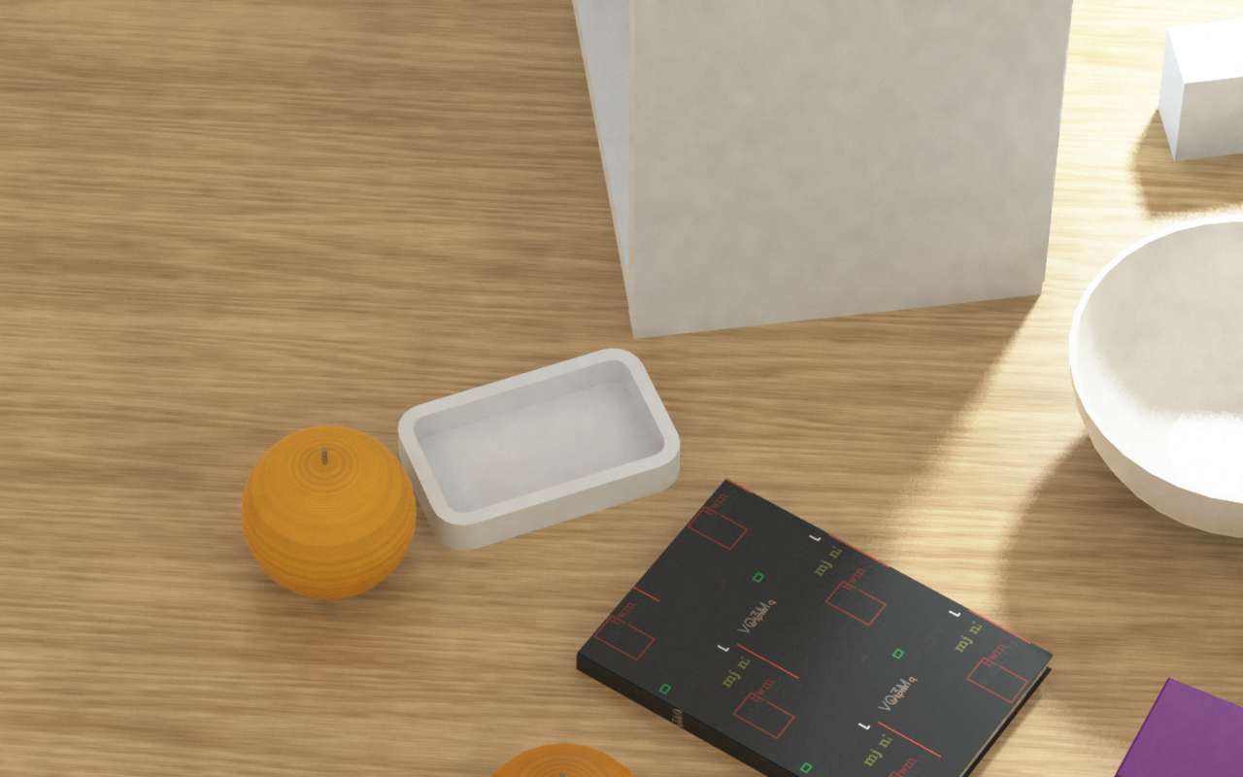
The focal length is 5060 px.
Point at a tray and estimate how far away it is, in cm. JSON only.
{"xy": [538, 449], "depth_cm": 241.1}
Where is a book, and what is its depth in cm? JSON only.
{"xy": [809, 652], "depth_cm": 232.4}
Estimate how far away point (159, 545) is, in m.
2.378
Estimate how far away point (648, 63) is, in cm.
230.5
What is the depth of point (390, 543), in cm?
232.0
